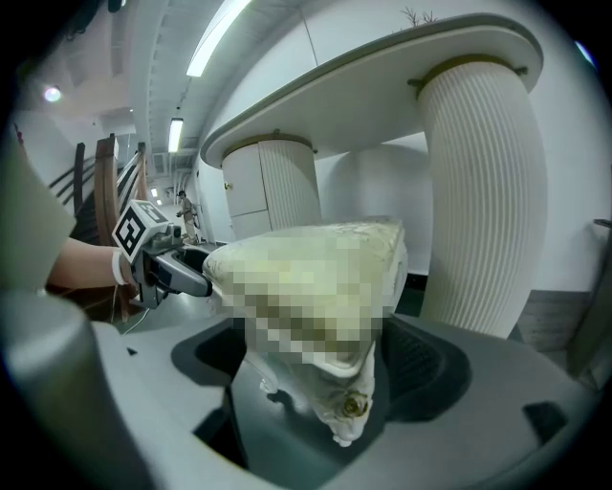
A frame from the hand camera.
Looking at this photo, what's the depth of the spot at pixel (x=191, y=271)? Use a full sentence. The spot at pixel (x=191, y=271) lies at roughly 0.153 metres from the camera.
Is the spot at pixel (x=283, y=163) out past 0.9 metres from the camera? No
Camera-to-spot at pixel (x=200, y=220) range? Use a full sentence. The depth of the spot at pixel (x=200, y=220) is 3.544 metres.
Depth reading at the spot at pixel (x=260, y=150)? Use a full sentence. The spot at pixel (x=260, y=150) appears at a camera distance of 0.401 metres.
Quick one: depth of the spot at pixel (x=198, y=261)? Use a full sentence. The camera sees the spot at pixel (x=198, y=261) at a depth of 0.222 metres.
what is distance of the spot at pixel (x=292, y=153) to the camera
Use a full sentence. From where the picture was taken, the spot at pixel (x=292, y=153) is about 0.440 metres away.
